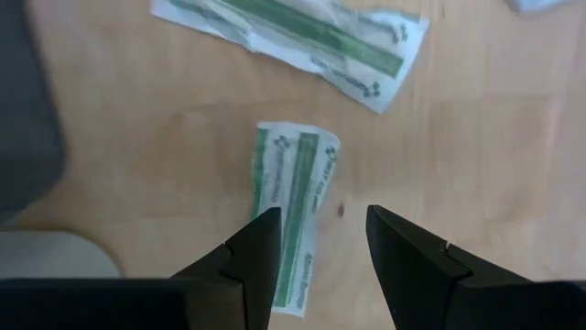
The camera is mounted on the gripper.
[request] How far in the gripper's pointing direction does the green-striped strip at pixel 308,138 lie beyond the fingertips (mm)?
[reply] 12
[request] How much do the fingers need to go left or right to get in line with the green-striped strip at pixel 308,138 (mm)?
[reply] 5 to the left
